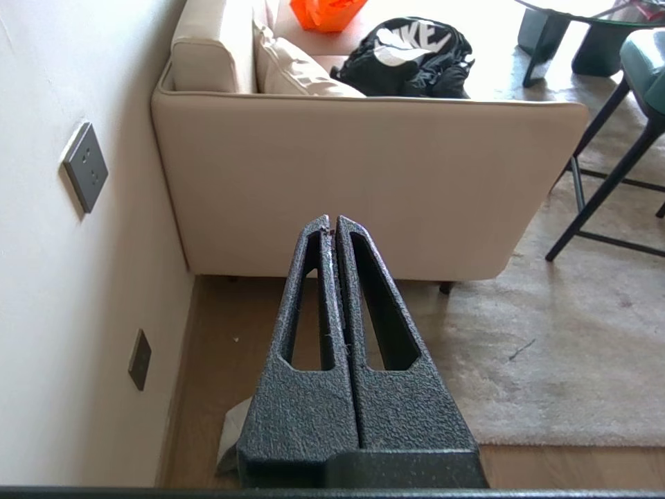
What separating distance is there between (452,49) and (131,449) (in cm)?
130.4

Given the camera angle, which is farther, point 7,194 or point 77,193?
point 77,193

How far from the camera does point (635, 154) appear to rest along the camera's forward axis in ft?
4.101

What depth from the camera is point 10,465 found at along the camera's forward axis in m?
0.399

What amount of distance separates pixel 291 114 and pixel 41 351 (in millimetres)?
572

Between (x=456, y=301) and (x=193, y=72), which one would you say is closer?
(x=193, y=72)

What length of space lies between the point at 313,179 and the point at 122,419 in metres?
0.575

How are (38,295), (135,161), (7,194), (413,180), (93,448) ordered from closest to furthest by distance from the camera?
(7,194)
(38,295)
(93,448)
(135,161)
(413,180)

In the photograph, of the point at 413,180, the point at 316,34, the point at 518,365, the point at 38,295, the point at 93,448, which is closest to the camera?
the point at 38,295

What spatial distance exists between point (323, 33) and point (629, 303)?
51.74 inches

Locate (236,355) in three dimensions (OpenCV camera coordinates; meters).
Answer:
(-0.262, 0.286, 1.204)

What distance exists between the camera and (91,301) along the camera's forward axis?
577mm

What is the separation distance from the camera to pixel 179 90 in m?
0.829

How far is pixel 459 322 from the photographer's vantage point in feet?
4.383

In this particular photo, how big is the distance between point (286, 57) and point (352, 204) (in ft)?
1.238

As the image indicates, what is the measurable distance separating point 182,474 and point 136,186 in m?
0.666

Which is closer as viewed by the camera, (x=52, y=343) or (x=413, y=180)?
(x=52, y=343)

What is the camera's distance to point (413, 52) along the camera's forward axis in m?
1.289

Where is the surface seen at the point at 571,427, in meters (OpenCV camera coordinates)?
(0.587, 0.439, 1.162)

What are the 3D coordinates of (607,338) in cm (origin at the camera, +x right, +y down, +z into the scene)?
(77.7, 25.4, 135.0)

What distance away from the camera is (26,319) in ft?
1.393

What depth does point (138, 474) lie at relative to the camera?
0.789 m

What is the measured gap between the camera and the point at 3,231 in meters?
0.388
